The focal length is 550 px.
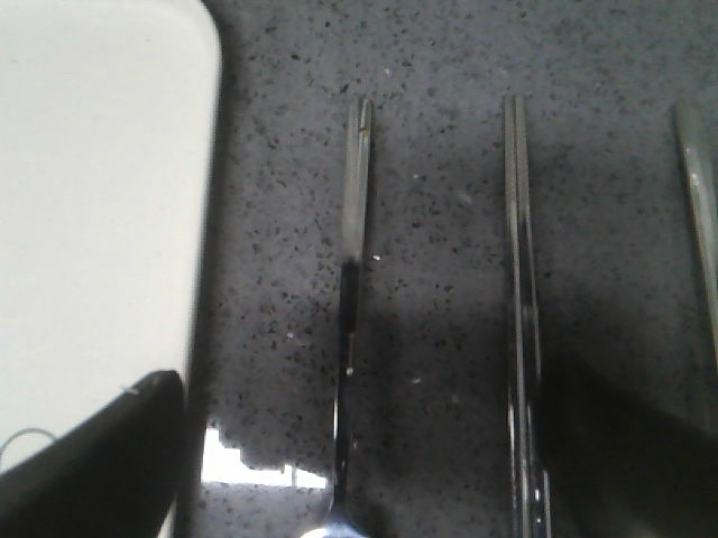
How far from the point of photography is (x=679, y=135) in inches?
7.71

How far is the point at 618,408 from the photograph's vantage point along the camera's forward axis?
0.298 ft

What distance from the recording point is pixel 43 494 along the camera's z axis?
72 millimetres

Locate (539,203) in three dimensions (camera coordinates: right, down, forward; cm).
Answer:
(6.4, -1.8, 19.4)

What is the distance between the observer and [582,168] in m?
0.196

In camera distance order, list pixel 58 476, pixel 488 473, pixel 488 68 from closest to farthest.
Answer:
pixel 58 476, pixel 488 473, pixel 488 68

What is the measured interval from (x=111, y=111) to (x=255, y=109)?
0.051 metres

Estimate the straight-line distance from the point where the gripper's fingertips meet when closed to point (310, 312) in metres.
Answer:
0.076

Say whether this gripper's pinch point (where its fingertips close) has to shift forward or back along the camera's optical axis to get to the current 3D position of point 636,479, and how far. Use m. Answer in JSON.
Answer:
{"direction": "back", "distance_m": 0.033}

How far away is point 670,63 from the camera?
201 millimetres

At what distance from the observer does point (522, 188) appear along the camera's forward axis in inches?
7.58

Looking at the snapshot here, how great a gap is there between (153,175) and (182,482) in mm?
104

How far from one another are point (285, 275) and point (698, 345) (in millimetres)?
141

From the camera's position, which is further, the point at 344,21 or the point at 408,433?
the point at 344,21

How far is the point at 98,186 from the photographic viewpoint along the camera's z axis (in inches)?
7.66

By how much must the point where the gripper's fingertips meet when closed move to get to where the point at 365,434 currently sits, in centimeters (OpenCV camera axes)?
(0.0, 2.7, 6.7)

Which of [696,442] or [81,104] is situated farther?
[81,104]

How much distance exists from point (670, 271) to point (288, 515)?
5.95 inches

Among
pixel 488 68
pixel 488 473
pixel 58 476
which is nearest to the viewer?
pixel 58 476

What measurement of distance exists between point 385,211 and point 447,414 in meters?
0.072

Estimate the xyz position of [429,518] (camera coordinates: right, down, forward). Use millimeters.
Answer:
(24, 84, 179)

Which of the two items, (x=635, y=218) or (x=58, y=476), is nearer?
(x=58, y=476)

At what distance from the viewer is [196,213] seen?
19.0cm

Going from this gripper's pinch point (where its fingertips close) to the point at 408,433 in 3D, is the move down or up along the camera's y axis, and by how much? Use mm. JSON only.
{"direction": "down", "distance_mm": 27}

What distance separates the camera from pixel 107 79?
200 millimetres

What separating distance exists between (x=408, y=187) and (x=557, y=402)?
103 mm

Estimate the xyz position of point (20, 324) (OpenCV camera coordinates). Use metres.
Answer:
(-0.113, 0.023, 0.188)
